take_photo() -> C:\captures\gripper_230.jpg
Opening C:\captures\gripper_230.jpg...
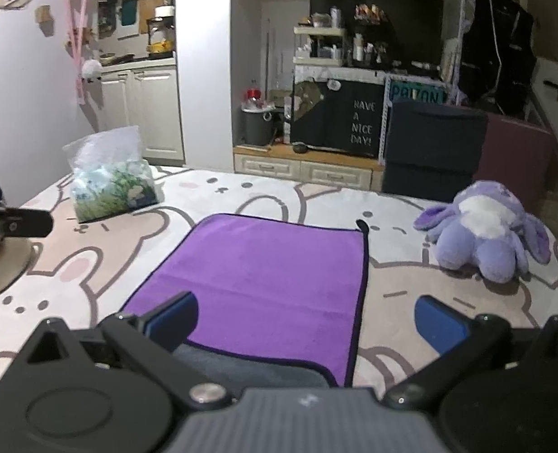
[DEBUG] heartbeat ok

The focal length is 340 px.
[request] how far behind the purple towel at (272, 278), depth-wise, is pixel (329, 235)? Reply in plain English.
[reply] 8.8 centimetres, approximately.
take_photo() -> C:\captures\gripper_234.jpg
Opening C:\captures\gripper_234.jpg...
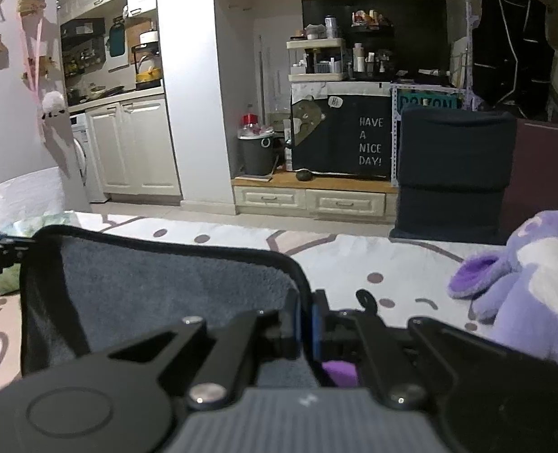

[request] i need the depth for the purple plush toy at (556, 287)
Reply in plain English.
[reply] Roughly 22.4 centimetres from the viewpoint.
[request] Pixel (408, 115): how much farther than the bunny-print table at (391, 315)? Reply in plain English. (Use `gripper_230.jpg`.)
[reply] by 70.6 centimetres
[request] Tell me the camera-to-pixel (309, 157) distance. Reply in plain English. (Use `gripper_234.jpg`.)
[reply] I'd estimate 207.7 centimetres.
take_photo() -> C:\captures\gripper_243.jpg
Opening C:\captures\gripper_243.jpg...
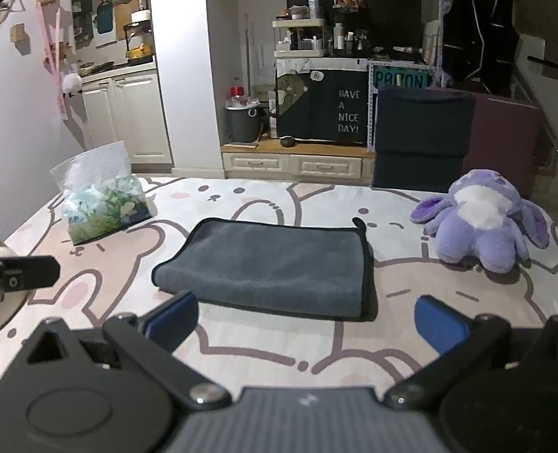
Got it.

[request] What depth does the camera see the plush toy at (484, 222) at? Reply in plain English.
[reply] Depth: 44.1 centimetres.
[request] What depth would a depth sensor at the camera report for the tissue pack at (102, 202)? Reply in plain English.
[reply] It's 57.6 centimetres away.
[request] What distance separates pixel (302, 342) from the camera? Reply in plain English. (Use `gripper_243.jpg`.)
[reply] 38.4 centimetres.
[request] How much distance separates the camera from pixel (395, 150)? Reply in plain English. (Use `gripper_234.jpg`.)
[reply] 181.4 centimetres from the camera.
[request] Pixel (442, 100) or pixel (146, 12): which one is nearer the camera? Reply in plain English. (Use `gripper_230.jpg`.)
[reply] Pixel (442, 100), by the look of it.
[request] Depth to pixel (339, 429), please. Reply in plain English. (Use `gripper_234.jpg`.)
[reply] Depth: 4.7 centimetres.
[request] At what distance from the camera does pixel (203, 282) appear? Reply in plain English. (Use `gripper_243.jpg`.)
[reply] The depth is 45.0 centimetres.
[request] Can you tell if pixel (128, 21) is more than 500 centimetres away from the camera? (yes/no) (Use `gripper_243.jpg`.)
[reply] no
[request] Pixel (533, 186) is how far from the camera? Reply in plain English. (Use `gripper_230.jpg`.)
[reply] Looks like 159.0 centimetres.
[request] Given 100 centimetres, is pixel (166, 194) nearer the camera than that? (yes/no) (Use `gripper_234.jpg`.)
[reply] no
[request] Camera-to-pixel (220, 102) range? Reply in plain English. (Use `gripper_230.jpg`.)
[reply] 223.2 centimetres.
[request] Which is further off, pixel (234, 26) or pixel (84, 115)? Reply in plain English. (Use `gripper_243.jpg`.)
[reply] Pixel (234, 26).
